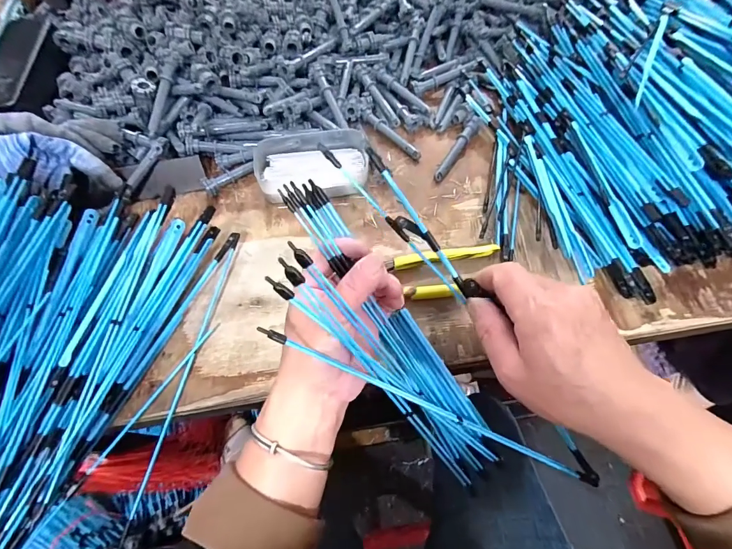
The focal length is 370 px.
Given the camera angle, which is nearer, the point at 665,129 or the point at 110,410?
the point at 110,410

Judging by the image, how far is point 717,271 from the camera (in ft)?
1.19

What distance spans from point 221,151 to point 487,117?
12.16 inches

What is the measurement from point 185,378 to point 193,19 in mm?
403

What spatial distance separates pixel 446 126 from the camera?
45.3cm

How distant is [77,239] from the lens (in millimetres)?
344

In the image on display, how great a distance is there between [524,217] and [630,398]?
24.5 centimetres

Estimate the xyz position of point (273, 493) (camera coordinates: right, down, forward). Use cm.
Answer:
(-5.9, 14.0, 24.0)

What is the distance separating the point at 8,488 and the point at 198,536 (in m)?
0.15

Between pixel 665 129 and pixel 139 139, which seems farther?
pixel 139 139

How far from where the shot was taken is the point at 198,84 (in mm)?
404

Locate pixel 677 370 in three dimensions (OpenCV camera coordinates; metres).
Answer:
(0.676, 0.208, 0.813)

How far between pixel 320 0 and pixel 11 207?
1.364 feet

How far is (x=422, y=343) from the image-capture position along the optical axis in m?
0.31

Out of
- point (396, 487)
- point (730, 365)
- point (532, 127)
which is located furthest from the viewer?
point (396, 487)

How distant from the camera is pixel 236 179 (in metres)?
0.42

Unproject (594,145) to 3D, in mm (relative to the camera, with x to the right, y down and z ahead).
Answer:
(227, -129, 373)

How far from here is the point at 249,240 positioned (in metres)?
0.39

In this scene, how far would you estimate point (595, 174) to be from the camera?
36.5 centimetres

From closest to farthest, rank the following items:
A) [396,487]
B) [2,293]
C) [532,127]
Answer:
[2,293], [532,127], [396,487]

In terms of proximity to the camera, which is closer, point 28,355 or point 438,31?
point 28,355

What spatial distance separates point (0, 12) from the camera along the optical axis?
44.8 cm

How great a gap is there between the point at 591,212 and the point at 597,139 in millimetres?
75
